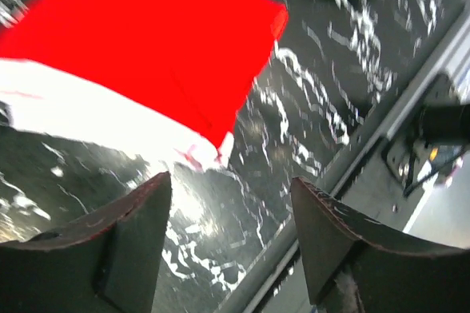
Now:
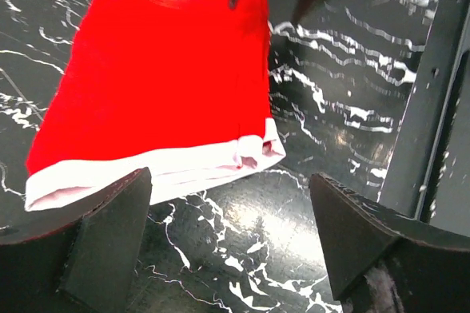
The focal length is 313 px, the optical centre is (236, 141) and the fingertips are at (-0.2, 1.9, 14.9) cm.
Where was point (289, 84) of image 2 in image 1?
[269, 106]
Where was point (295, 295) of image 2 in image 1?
[207, 272]
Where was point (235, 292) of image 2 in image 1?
[165, 258]
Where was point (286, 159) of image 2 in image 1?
[241, 167]
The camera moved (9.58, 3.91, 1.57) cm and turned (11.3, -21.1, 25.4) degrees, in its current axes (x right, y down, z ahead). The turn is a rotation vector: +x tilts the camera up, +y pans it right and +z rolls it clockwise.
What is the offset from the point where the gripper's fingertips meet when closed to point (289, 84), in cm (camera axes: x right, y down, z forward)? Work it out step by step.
Match in image 1: (269, 106)
Lens distortion: small
With the camera's turn undone = (269, 106) rotated by (-11.3, 21.1, -25.4) degrees = (385, 127)
Shift in x = 385 - 289 = 96 px
Pixels from centre = 385 - 236 = 149 px
Depth = (focal length * move right - pixels from centre * move ahead) / shift = (313 * 9.58 - 149 * 1.57) / 96 = (2998.54 - 233.93) / 96 = 2764.61 / 96 = 28.8 cm
Right of the camera = (x - centre x) * depth / focal length = (289 - 236) * 28.8 / 313 = 4.9 cm
Down from the camera = (y - centre y) * depth / focal length = (84 - 141) * 28.8 / 313 = -5.2 cm
From the fingertips = (right, down, depth) - fingertips = (4.9, -5.2, 28.8) - (-0.2, 1.9, 14.9) = (5.1, -7.1, 13.9) cm
Between the fingers? no
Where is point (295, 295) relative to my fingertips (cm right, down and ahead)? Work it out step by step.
Match in image 1: (207, 272)
Lens distortion: small
With the camera's turn undone = (207, 272) rotated by (-11.3, 21.1, -25.4) degrees = (413, 336)
Shift in x = 413 - 295 = 118 px
Pixels from centre = 413 - 236 = 177 px
Depth = (focal length * move right - pixels from centre * move ahead) / shift = (313 * 9.58 - 177 * 1.57) / 118 = (2998.54 - 277.89) / 118 = 2720.65 / 118 = 23.1 cm
Right of the camera ≈ 4.4 cm
Down from the camera ≈ 11.6 cm
From the fingertips = (right, down, depth) - fingertips = (4.4, 11.6, 23.1) - (-0.2, 1.9, 14.9) = (4.6, 9.7, 8.2) cm
Between the fingers? no
